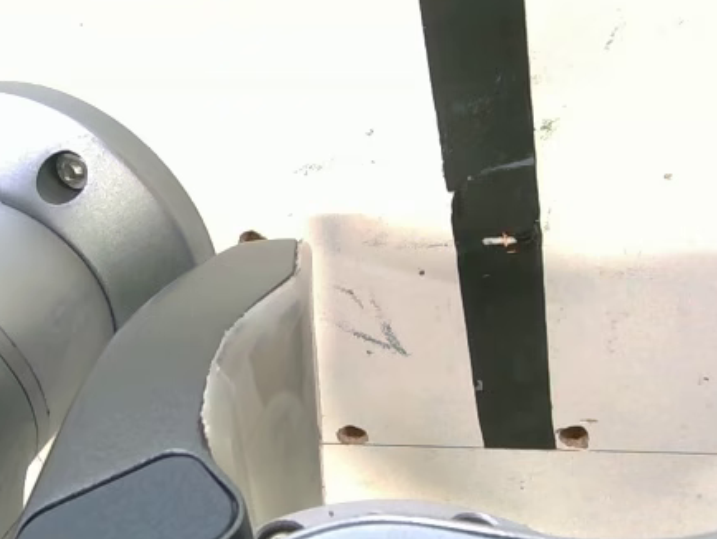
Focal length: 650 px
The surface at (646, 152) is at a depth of 0.141 m.
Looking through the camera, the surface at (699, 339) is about 0.161 m away.
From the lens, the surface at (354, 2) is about 0.137 m away.
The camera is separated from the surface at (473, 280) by 0.165 m.
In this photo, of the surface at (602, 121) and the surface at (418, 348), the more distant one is the surface at (418, 348).
